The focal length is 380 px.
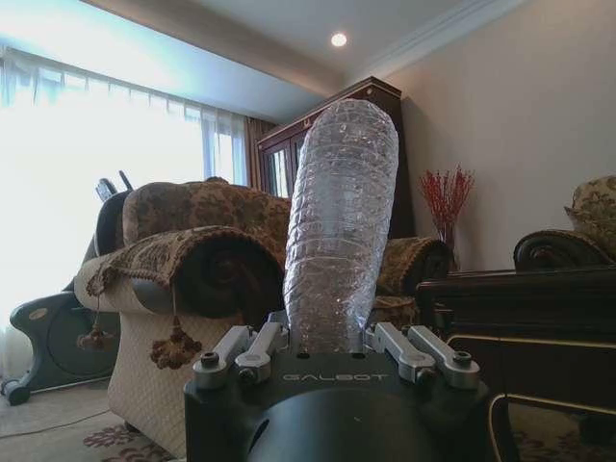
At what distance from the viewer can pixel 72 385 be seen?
7.022 feet

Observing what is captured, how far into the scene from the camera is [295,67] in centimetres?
345.3

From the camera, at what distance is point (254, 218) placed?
1.710 metres

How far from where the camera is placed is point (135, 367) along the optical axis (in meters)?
1.322

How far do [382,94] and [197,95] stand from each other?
1.748m

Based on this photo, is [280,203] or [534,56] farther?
[534,56]

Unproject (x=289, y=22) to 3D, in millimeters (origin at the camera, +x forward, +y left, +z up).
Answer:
(2961, 112, 1671)

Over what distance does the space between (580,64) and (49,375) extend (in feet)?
11.870

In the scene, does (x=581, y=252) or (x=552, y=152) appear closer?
(x=581, y=252)

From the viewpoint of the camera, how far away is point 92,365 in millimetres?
2211

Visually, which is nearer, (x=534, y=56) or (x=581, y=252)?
(x=581, y=252)

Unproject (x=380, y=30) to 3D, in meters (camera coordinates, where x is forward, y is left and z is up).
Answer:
(3.087, -0.637, 1.680)

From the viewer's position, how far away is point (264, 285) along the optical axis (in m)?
0.933

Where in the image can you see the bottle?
(339, 220)

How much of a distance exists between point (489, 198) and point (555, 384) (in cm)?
234.1

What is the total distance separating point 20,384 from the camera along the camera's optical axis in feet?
6.464

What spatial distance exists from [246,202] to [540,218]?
192.3 cm

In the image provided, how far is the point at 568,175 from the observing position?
2.316 m
